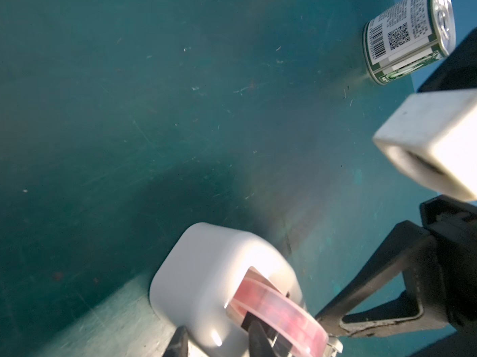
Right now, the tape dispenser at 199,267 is 2 centimeters from the gripper tips.
